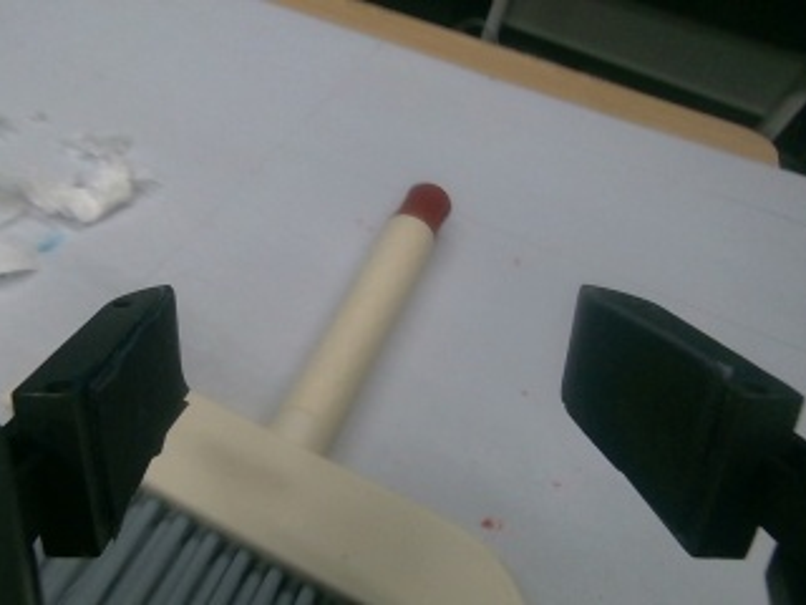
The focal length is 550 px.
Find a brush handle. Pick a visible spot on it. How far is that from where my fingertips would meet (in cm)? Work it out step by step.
Where the fingertips would meet: pixel (372, 334), depth ~ 11.2 cm
Brush handle: pixel (313, 412), depth ~ 19.2 cm
Ahead = object depth - fingertip depth = 19.2 - 11.2 = 8.0 cm
Right of the fingertips ~ -1.4 cm
Down from the fingertips ~ 3.2 cm
Straight-line distance = sqrt(ahead**2 + right**2 + down**2) = sqrt(8.0**2 + (-1.4)**2 + 3.2**2) = 8.7 cm
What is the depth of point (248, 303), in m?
0.221
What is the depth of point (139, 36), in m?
0.350
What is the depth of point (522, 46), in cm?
153.5
